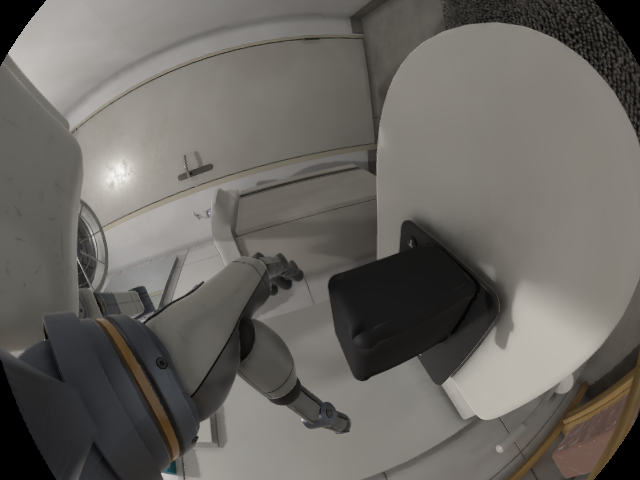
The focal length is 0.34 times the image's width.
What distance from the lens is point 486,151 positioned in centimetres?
13.0

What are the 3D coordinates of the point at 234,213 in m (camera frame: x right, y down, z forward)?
(-0.305, -0.094, 0.738)

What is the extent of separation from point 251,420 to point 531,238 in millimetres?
510

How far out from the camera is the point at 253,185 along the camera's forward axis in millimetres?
1081

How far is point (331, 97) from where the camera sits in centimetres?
94.9

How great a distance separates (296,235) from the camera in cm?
70.6

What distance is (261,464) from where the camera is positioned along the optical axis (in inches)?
9.39

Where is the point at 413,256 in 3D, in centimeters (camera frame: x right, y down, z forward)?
(8.7, 1.5, 19.2)

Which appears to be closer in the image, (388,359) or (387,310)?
(387,310)

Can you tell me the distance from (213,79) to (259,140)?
399 millimetres

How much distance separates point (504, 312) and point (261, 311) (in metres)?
0.69

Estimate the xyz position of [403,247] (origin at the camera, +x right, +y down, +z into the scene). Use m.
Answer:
(0.114, 0.010, 0.286)

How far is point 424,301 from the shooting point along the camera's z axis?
15.2 cm

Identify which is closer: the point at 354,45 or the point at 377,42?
the point at 377,42

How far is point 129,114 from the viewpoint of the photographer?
66.6cm

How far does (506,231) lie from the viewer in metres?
0.13

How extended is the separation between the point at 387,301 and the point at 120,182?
1.36 meters

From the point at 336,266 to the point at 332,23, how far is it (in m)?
1.20

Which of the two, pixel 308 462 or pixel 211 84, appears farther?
pixel 211 84

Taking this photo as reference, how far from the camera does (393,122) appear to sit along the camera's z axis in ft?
0.79

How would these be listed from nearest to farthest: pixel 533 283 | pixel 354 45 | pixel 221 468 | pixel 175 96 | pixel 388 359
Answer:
pixel 533 283 → pixel 388 359 → pixel 221 468 → pixel 175 96 → pixel 354 45

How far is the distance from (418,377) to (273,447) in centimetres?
31.5

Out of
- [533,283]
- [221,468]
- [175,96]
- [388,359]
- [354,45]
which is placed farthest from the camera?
[354,45]
